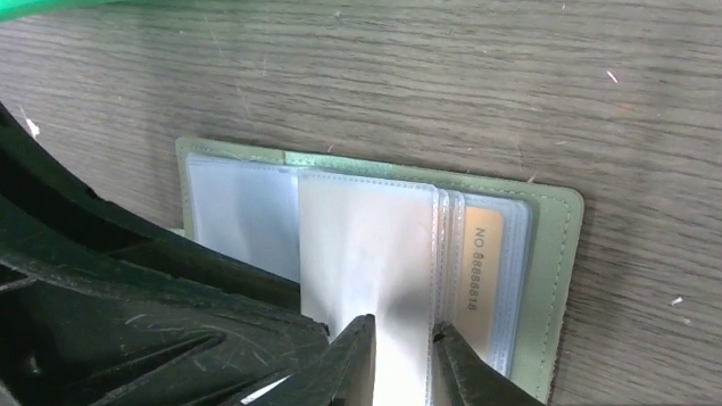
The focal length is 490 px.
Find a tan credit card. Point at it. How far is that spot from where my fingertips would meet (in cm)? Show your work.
Where the fingertips would meet: pixel (401, 333), depth ~ 14.9 cm
Tan credit card: pixel (482, 218), depth ~ 14.1 cm
Ahead = object depth - fingertip depth = 14.1 - 14.9 = -0.8 cm
Right of the fingertips ~ 2.4 cm
Down from the fingertips ~ -3.4 cm
Total distance = sqrt(ahead**2 + right**2 + down**2) = sqrt((-0.8)**2 + 2.4**2 + (-3.4)**2) = 4.2 cm
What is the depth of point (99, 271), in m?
0.122
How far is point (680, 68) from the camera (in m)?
0.114
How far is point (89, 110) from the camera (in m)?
0.231
